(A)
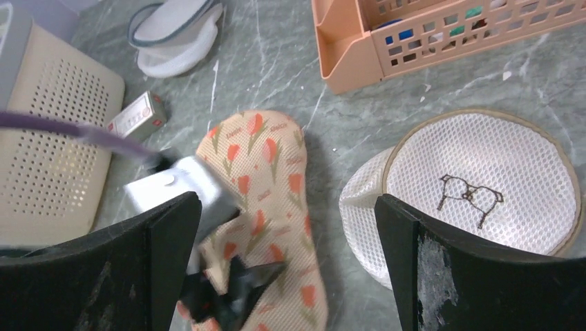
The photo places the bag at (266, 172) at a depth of 350 mm.
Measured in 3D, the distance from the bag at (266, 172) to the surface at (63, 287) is 288 mm.
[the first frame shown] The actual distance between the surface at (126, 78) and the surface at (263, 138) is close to 431 mm.
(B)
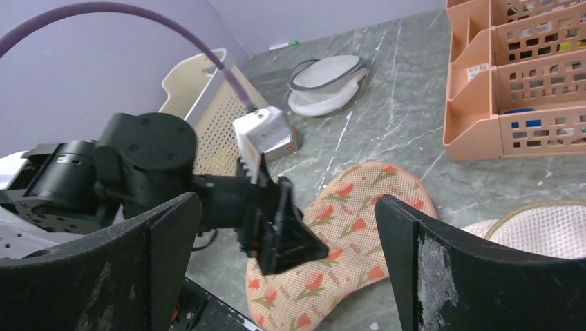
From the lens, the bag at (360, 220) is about 423 mm away.
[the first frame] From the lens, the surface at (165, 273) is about 112 mm away.
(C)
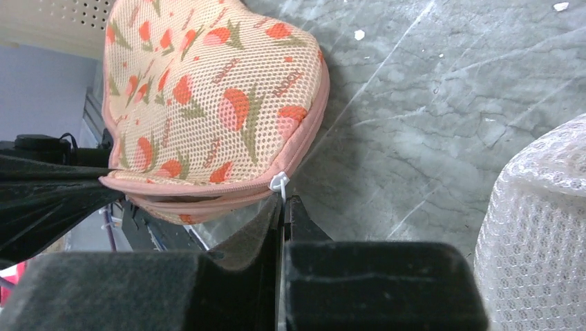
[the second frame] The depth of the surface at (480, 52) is 443 mm.
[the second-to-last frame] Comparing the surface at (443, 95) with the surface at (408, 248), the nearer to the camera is the surface at (408, 248).
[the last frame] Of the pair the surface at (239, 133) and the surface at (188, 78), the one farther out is the surface at (188, 78).
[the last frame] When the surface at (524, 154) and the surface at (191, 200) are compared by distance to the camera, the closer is the surface at (524, 154).
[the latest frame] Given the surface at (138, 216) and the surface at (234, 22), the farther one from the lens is the surface at (138, 216).
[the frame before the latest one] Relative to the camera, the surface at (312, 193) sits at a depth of 559 mm.
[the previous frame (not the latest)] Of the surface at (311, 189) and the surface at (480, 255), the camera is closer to the surface at (480, 255).
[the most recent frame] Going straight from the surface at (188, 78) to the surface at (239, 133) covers 71 mm.
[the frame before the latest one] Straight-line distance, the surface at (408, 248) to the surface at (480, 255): 35 mm.
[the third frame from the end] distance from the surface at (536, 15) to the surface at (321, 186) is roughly 281 mm
